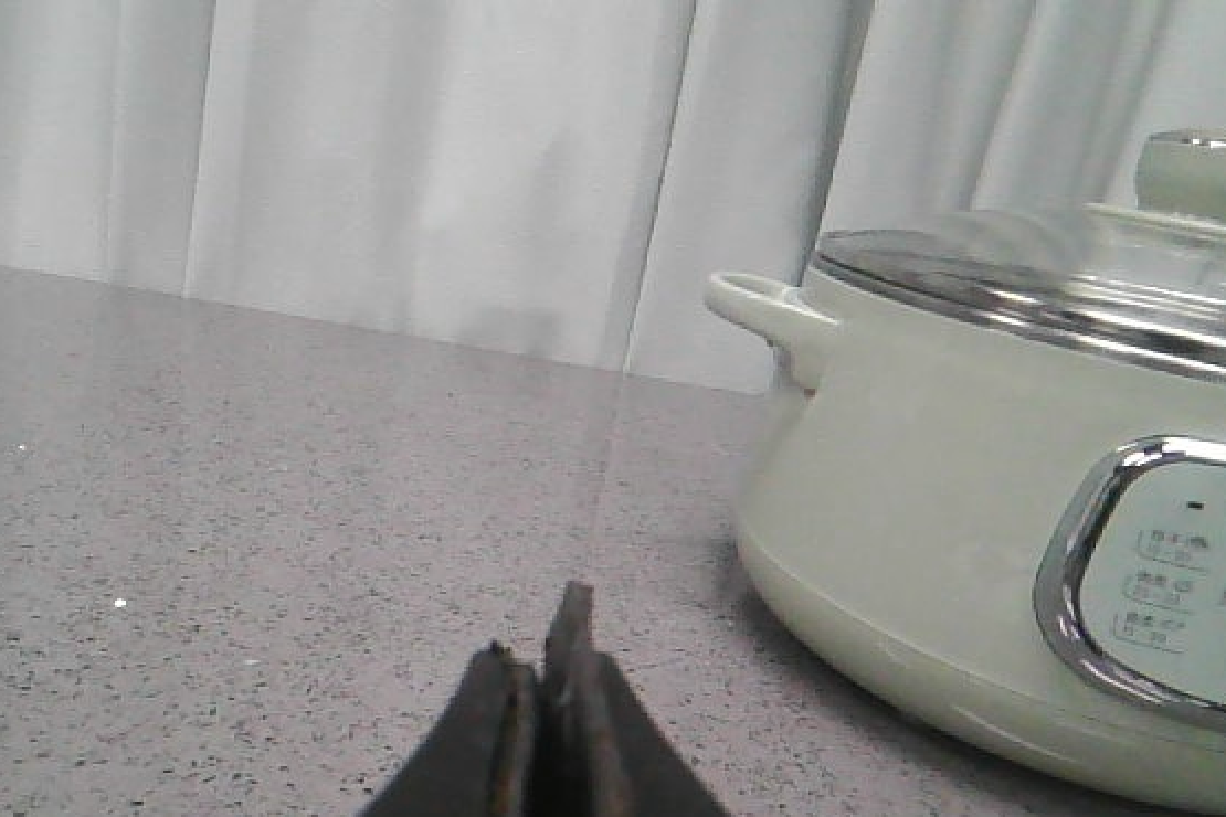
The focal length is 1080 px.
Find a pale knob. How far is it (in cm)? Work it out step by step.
Pixel: (1196, 175)
Edge pixels: (1194, 216), (1205, 130)
Span in pixels = √((1205 − 1194)² + (216 − 130)²) = 87 px
Physical span ≈ 2.7 cm
Distance = focal length × physical span / span in pixels = 1080 × 2.7 / 87 = 33.5 cm
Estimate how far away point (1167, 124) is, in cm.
73.0
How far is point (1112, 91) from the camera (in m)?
0.732
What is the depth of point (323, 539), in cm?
41.8
